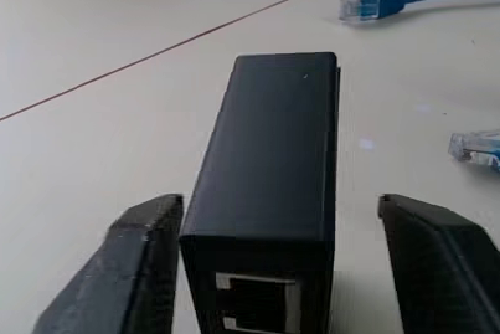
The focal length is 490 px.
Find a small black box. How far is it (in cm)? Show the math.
Pixel: (267, 247)
Edges: (180, 238), (334, 242)
Apparent span = √((334 - 180)² + (242 - 238)²) = 154 px
Physical span ≈ 2.4 cm
Distance from the camera = focal length × physical span / apparent span = 490 × 2.4 / 154 = 7.6 cm
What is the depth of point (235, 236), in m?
0.07
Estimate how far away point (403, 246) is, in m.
0.09
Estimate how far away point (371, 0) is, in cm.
29.1
